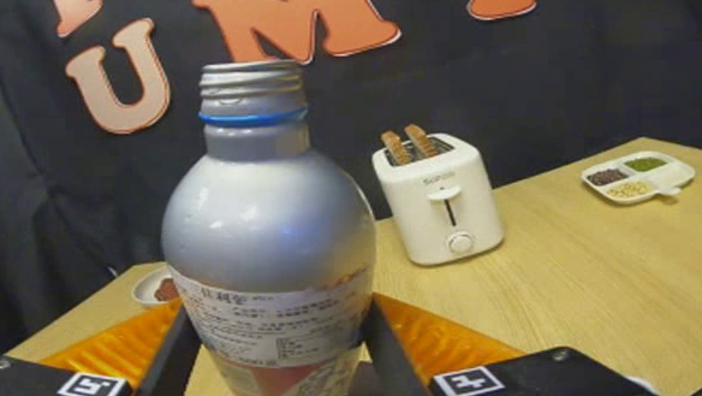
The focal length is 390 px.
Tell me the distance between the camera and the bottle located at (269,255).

about 9.5 cm

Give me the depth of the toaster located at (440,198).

about 47.2 cm

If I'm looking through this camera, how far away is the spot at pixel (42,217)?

about 99.8 cm

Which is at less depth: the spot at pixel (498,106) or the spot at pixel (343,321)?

the spot at pixel (343,321)

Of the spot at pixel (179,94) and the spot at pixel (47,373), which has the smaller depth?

the spot at pixel (47,373)

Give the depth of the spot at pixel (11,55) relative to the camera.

about 89.3 cm

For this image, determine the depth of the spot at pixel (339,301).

about 11.1 cm

